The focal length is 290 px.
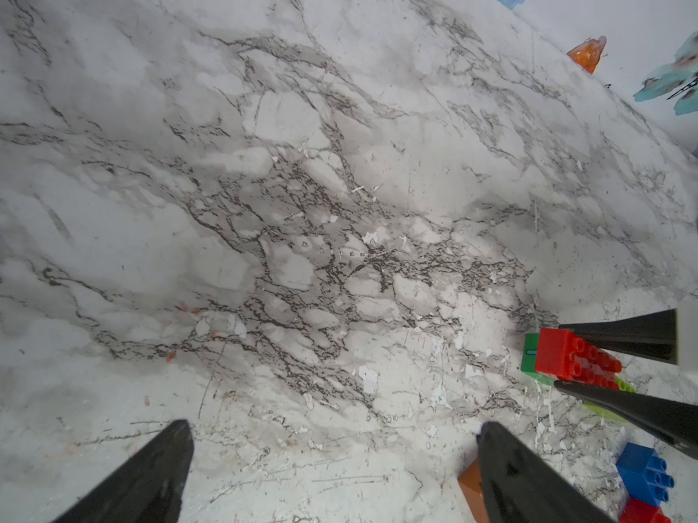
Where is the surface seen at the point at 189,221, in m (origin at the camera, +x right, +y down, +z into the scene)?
(-0.094, -0.022, 0.167)

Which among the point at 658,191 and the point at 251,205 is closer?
the point at 251,205

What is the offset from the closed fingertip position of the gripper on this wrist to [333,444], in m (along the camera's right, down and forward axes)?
(-0.005, 0.052, 0.082)

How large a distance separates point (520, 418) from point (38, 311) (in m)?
0.322

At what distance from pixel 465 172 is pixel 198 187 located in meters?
0.222

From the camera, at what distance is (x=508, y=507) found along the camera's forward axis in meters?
0.082

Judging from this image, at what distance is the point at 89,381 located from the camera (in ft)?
0.440

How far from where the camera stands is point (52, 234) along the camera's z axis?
13.9cm

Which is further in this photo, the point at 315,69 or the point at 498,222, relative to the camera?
the point at 498,222

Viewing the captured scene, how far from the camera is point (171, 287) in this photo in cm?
15.7

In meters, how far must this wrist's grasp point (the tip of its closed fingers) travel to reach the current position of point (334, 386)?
0.093

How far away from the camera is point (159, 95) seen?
0.569 feet

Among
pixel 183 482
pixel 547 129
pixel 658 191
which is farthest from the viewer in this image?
pixel 658 191

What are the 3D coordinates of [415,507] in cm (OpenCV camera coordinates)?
(4.3, 15.0, 19.1)

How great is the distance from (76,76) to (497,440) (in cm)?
25.2

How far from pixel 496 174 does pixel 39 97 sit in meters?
0.336

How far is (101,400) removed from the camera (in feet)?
0.442

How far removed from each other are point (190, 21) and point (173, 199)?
0.118 metres

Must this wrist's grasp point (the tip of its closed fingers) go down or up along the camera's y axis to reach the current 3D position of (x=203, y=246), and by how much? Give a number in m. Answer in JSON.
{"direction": "up", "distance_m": 0.060}

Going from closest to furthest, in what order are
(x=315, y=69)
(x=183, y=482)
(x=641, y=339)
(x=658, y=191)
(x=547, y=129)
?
1. (x=183, y=482)
2. (x=641, y=339)
3. (x=315, y=69)
4. (x=547, y=129)
5. (x=658, y=191)

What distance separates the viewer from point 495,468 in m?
0.084

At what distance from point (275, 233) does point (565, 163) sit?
338mm

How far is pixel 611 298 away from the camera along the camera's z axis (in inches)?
12.96

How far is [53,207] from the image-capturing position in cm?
14.1

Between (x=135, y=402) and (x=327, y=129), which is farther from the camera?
(x=327, y=129)

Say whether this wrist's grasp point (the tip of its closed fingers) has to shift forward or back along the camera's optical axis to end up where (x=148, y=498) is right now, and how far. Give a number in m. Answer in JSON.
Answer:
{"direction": "back", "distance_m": 0.026}

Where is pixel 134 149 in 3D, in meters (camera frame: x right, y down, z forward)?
(-0.123, -0.060, 0.162)
